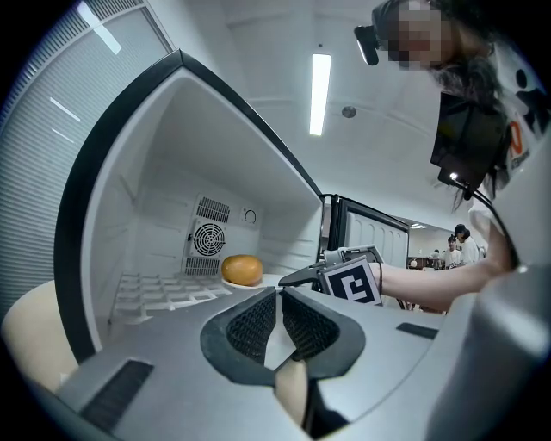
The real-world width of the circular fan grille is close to 7.4 centimeters.
